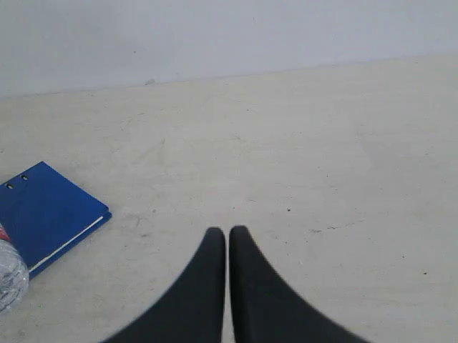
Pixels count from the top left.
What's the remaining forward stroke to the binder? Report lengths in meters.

~0.254 m

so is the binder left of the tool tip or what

yes

